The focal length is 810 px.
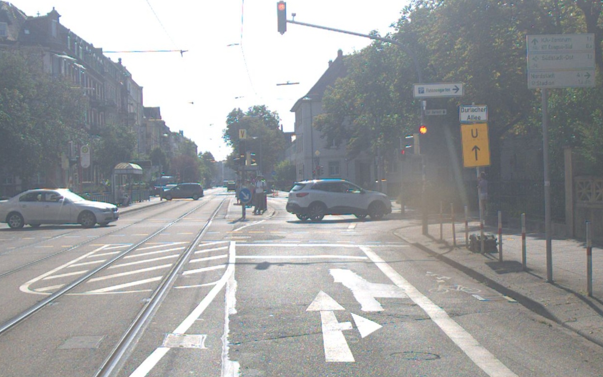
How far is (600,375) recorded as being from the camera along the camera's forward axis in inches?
261

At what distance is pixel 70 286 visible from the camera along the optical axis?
12935 millimetres

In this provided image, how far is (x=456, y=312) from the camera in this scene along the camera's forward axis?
32.8 feet

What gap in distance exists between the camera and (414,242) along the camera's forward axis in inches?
835

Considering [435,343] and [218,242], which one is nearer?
[435,343]

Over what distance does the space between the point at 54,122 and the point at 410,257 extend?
200ft

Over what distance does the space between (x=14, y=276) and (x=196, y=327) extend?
6.99 metres

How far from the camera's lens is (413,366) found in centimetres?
690

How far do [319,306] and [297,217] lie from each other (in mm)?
23486

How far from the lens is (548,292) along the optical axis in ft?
35.6

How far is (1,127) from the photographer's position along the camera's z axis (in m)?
54.0

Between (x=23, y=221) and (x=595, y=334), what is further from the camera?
(x=23, y=221)

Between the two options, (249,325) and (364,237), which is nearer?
(249,325)

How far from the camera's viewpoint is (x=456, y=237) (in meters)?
21.6

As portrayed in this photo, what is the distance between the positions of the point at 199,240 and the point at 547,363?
16.1 m

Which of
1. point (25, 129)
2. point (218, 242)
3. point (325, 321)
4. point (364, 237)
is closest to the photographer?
point (325, 321)

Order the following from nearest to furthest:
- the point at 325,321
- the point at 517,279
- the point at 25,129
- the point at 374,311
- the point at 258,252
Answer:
the point at 325,321
the point at 374,311
the point at 517,279
the point at 258,252
the point at 25,129

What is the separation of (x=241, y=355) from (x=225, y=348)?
399mm

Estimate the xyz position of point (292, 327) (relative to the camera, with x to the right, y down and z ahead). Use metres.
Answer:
(-0.10, 1.46, 8.95)

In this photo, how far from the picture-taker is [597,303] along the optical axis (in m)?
9.91

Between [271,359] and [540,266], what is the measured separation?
7.66 meters

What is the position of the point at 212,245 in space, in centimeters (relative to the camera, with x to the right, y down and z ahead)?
(-223, 135, 2053)

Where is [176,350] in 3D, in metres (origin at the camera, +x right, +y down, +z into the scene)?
(-1.16, 1.44, 7.63)
